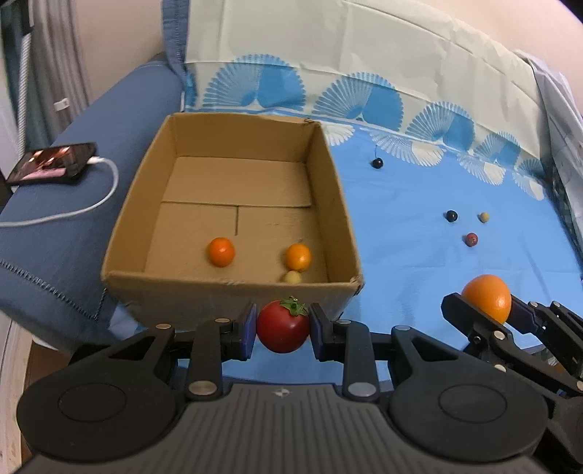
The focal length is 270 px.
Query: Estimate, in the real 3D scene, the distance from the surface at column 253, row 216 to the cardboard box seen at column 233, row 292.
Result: roughly 202 millimeters
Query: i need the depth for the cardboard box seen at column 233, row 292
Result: roughly 264 millimeters
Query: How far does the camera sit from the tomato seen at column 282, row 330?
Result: roughly 130 millimeters
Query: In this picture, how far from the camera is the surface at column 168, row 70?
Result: roughly 545 millimeters
